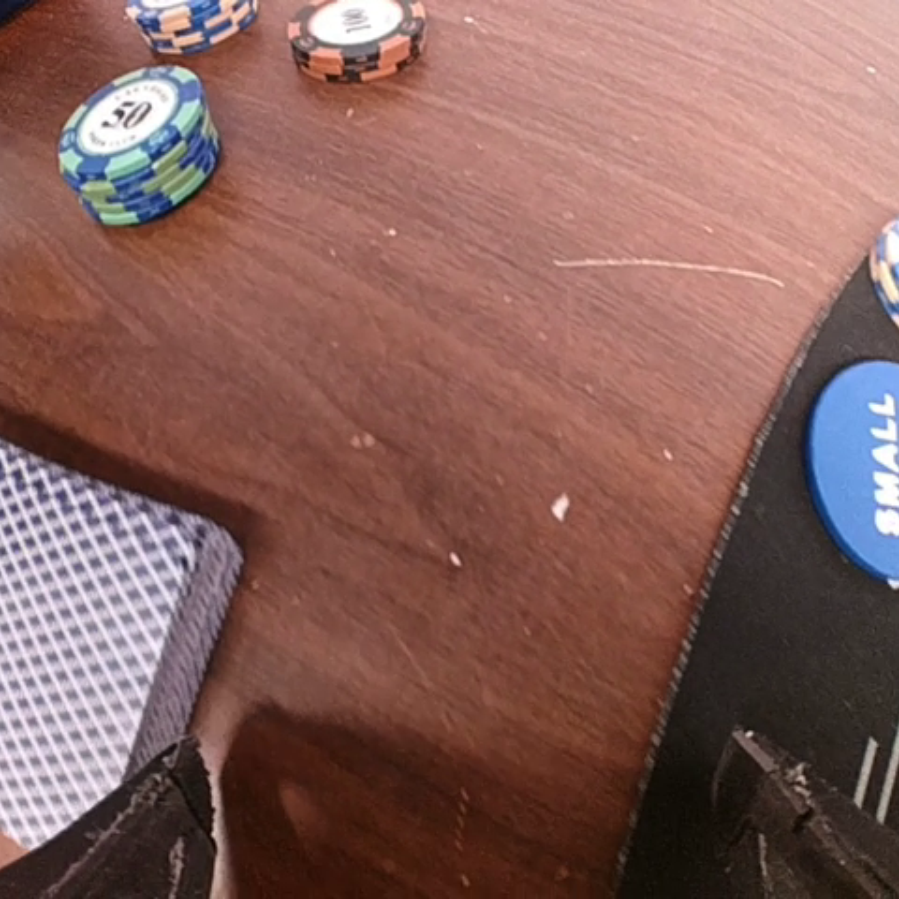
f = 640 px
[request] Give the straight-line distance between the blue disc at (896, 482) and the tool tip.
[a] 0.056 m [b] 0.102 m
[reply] [b] 0.102 m
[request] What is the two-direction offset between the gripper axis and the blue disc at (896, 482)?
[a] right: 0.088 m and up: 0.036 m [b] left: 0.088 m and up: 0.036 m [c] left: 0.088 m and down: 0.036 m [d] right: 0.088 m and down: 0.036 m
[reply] [a] right: 0.088 m and up: 0.036 m
